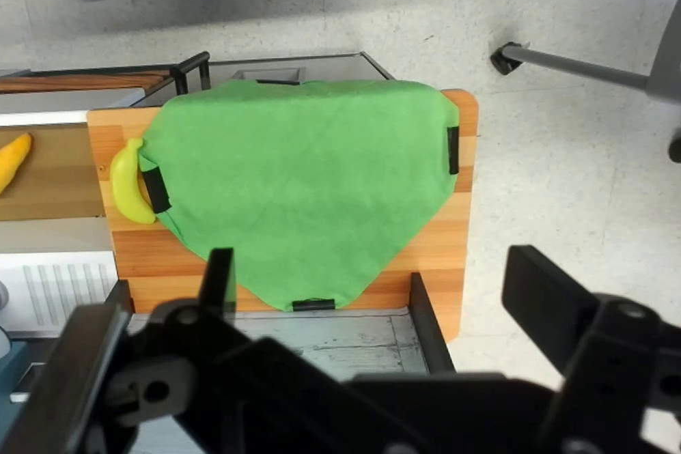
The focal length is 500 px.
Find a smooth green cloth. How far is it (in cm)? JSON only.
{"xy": [304, 166], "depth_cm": 53.9}
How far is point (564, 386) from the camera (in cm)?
8.8
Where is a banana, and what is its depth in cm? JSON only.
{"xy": [134, 209], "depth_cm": 53.9}
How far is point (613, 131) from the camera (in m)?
1.158
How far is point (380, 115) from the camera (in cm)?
51.9
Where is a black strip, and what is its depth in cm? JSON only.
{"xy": [153, 178], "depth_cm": 53.9}
